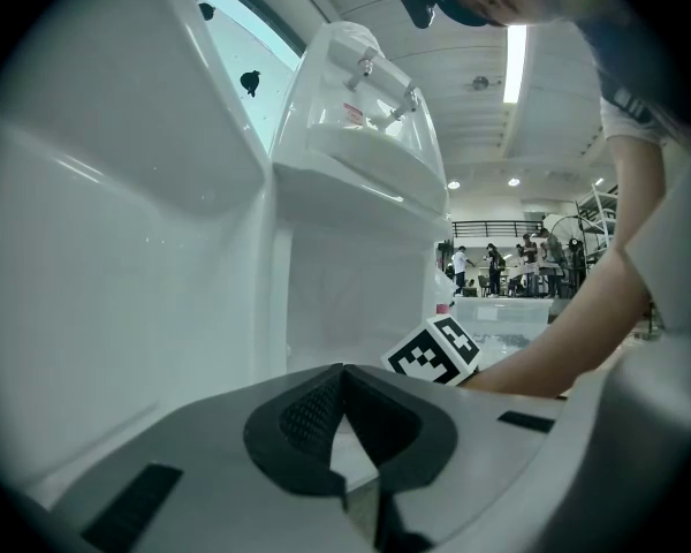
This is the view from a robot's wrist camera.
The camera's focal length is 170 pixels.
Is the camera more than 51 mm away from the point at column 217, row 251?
yes
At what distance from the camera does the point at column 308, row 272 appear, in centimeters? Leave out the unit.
33.2
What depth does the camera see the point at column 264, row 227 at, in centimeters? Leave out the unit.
12.1
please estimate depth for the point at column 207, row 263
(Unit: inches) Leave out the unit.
3.6
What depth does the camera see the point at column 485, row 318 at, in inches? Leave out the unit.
41.7
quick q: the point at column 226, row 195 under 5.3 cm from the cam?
no
